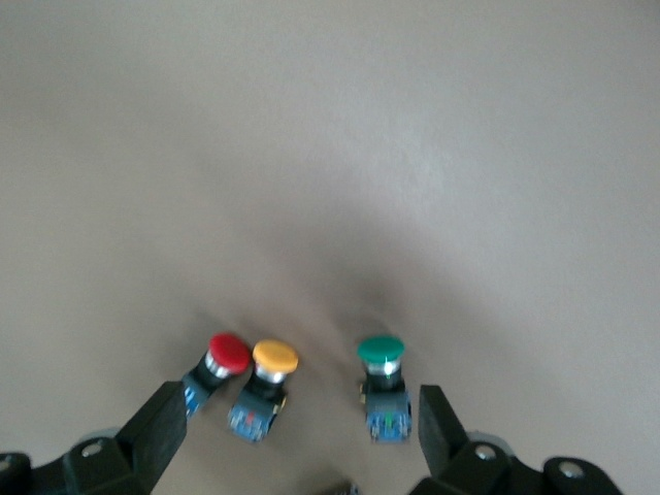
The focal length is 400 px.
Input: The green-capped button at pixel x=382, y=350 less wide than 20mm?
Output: No
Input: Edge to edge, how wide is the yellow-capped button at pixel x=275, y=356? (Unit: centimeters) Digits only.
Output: 3.8
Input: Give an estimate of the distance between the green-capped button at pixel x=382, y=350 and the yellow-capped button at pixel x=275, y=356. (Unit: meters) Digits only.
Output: 0.087
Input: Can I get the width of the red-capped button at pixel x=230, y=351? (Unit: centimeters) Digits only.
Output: 3.8
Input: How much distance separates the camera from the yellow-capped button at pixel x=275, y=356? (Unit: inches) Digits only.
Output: 12.9
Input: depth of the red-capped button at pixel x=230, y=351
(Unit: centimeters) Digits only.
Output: 33.0
